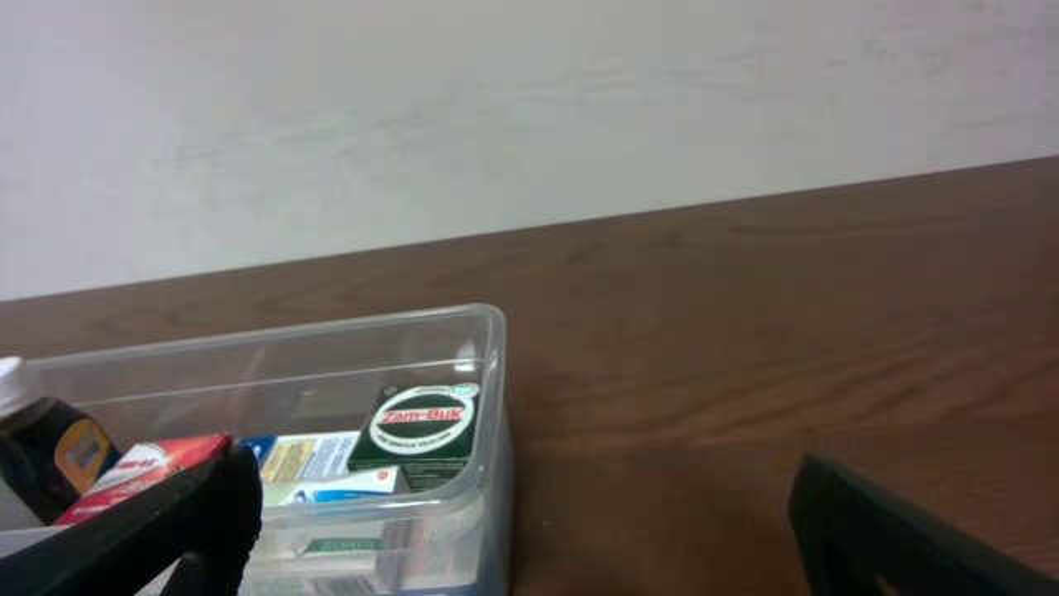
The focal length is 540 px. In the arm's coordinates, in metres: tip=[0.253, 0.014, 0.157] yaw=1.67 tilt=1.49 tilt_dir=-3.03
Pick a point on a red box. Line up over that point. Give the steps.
Red box: pixel (153, 461)
Going straight down, the gripper lands: below the picture
Offset right in the picture ≈ -0.248 m
Offset up in the picture ≈ 0.158 m
Picture right, in the arm's axes = (cos(yaw), sin(yaw)) = (cos(1.67), sin(1.67)) = (-0.099, 0.995)
Picture up, in the arm's axes = (-sin(yaw), cos(yaw)) = (-0.995, -0.099)
Move = offset right × picture right + offset up × picture up = -0.248 × (-0.099, 0.995) + 0.158 × (-0.995, -0.099) = (-0.133, -0.262) m
Target = tip + move = (0.253, 0.014) + (-0.133, -0.262) = (0.120, -0.248) m
Length of the move = √((-0.133)² + (-0.262)²) = 0.294 m
Already lined up (within 0.02 m)? 0.294 ≥ 0.02, so no
